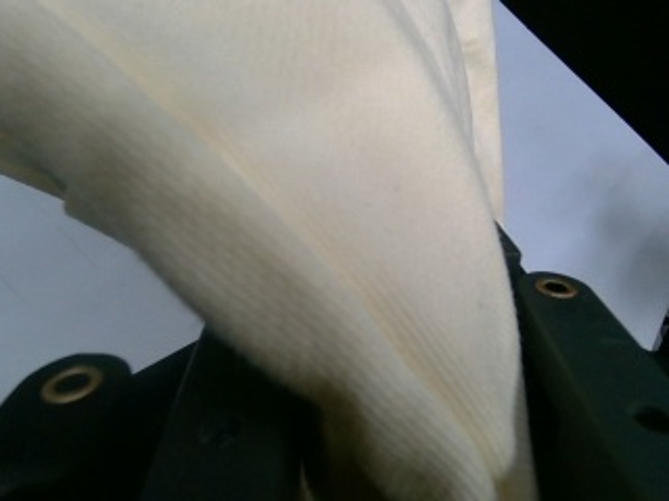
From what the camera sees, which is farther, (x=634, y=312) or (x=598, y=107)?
(x=598, y=107)

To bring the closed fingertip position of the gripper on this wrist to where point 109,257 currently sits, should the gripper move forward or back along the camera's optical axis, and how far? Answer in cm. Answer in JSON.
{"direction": "forward", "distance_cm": 11.0}

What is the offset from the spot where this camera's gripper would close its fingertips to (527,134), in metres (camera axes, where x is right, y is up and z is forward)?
(0.149, 0.091, 0.258)

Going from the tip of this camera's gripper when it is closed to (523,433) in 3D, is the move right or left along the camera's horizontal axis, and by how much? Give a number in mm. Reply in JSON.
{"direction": "right", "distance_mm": 18}

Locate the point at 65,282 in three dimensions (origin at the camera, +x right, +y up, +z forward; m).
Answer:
(-0.119, -0.014, 0.206)

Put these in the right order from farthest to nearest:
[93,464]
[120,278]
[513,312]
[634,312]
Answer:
1. [634,312]
2. [120,278]
3. [513,312]
4. [93,464]

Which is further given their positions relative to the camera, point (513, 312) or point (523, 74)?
point (523, 74)

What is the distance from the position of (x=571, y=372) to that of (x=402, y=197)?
0.110 ft

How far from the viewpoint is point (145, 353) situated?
205mm

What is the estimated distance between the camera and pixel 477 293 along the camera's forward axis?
0.069 metres

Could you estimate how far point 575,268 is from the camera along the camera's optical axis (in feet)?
1.060

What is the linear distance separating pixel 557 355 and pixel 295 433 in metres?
0.038

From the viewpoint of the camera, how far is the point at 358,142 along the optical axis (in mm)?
66

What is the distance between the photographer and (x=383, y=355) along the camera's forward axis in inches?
2.31

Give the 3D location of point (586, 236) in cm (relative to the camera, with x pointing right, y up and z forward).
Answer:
(19.5, 1.1, 34.0)

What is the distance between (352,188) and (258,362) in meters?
0.027

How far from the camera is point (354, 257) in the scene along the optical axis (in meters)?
0.060

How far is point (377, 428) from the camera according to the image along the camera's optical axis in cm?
5.9

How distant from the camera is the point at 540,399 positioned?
0.220 ft

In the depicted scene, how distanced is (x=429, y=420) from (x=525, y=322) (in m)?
0.028

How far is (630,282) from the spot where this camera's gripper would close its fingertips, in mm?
316

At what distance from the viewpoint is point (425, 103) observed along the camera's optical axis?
7.3 centimetres

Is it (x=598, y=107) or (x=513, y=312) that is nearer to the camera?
(x=513, y=312)

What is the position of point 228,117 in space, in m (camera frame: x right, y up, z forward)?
(-0.013, 0.017, 0.059)

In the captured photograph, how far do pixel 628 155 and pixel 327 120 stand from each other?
0.435m

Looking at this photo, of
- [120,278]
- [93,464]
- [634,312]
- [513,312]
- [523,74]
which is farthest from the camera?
[523,74]
